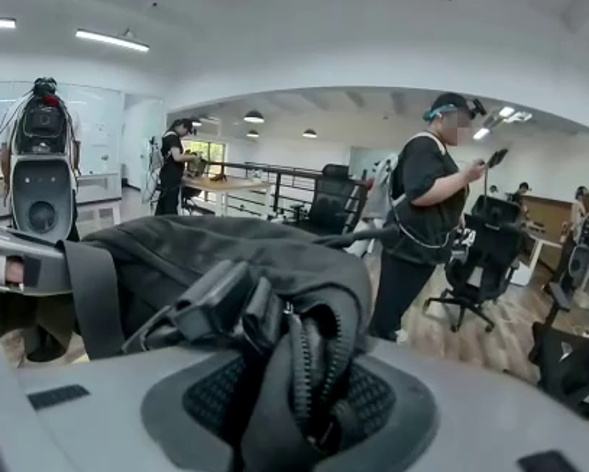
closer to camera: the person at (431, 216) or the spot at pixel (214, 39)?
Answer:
person at (431, 216)
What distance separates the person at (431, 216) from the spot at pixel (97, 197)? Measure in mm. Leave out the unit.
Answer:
2157
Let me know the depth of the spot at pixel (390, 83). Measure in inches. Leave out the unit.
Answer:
82.0
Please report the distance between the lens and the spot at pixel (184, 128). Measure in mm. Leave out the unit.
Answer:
2394
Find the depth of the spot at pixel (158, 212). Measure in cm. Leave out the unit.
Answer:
269.2
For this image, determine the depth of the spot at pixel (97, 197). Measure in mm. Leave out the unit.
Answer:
1293
